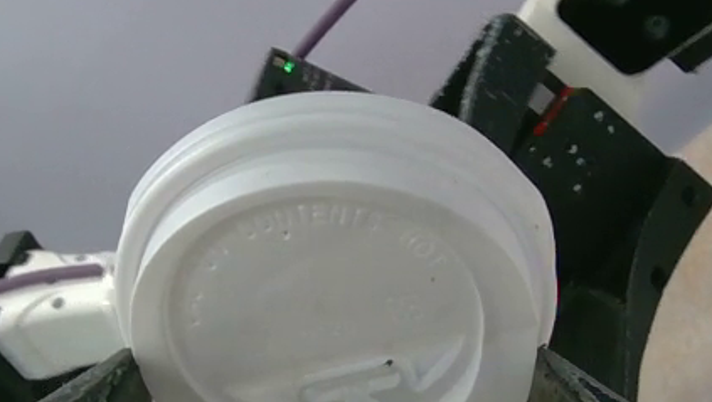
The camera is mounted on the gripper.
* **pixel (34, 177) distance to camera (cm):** 73.5
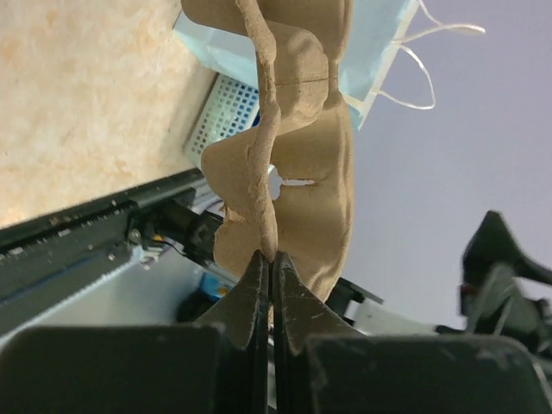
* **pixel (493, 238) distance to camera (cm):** 42.3
